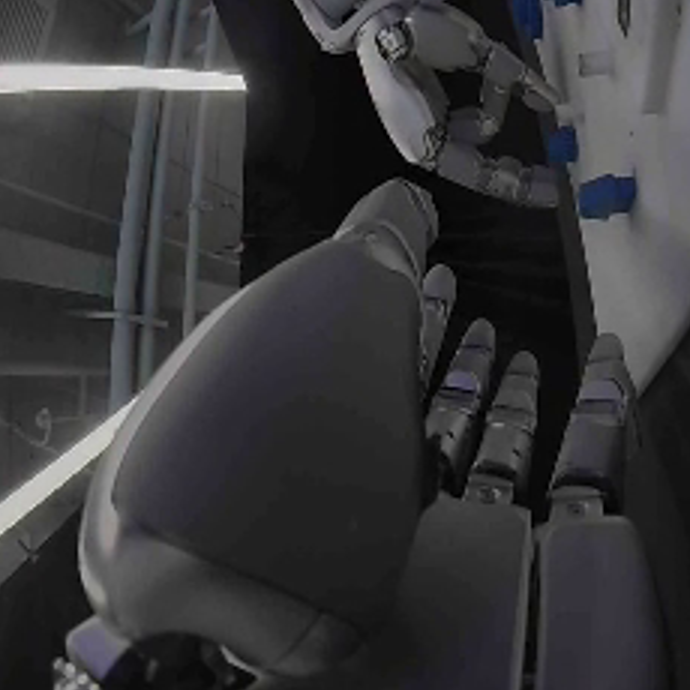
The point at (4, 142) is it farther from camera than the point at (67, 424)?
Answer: Nope
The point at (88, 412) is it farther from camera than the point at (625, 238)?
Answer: Yep
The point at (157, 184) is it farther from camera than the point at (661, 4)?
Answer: Yep
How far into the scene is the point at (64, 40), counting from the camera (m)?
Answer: 1.82m
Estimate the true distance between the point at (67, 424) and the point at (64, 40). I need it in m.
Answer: 1.88m
